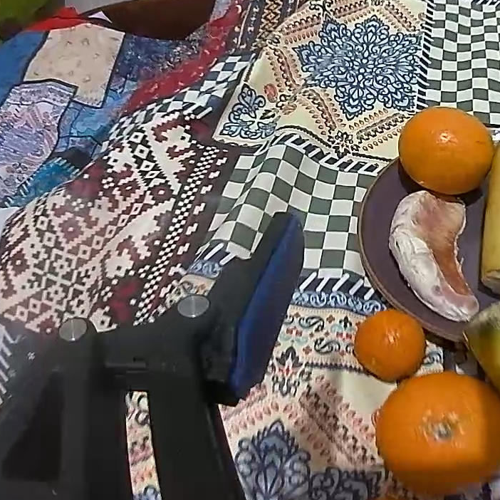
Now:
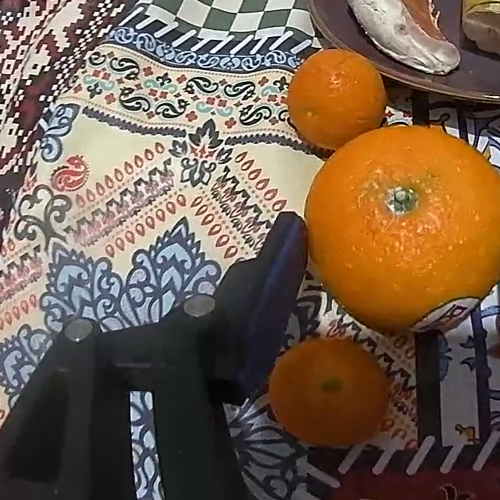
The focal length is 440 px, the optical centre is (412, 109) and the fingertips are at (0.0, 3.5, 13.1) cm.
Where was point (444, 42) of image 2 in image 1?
[467, 295]
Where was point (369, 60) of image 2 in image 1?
[413, 314]
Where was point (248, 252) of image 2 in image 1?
[331, 446]
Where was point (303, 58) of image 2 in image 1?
[360, 299]
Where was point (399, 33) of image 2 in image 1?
[435, 293]
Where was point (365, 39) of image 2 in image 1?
[407, 289]
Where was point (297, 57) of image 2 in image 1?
[354, 297]
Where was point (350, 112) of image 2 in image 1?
[402, 359]
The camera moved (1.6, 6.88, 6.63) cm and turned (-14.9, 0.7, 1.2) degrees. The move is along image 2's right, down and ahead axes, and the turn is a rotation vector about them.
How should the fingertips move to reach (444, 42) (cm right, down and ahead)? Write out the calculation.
Same point in image 1: (467, 295)
Lens distortion: too large to triangulate
Depth by eye ~ 17.9 cm
Right of the camera = (x - centre x) * depth / focal length = (444 - 412) * 17.9 / 440 = 1.3 cm
Down from the camera = (y - centre y) * depth / focal length = (42 - 109) * 17.9 / 440 = -2.7 cm
From the fingertips = (right, down, depth) - fingertips = (1.3, -2.7, 17.9) - (0.0, 3.5, 13.1) = (1.3, -6.2, 4.8) cm
Between the fingers? no
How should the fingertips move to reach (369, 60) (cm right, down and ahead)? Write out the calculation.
Same point in image 1: (413, 314)
Lens distortion: too large to triangulate
Depth by eye ~ 16.1 cm
Right of the camera = (x - centre x) * depth / focal length = (369 - 412) * 16.1 / 440 = -1.6 cm
Down from the camera = (y - centre y) * depth / focal length = (60 - 109) * 16.1 / 440 = -1.8 cm
From the fingertips = (right, down, depth) - fingertips = (-1.6, -1.8, 16.1) - (0.0, 3.5, 13.1) = (-1.6, -5.3, 3.0) cm
Between the fingers? no
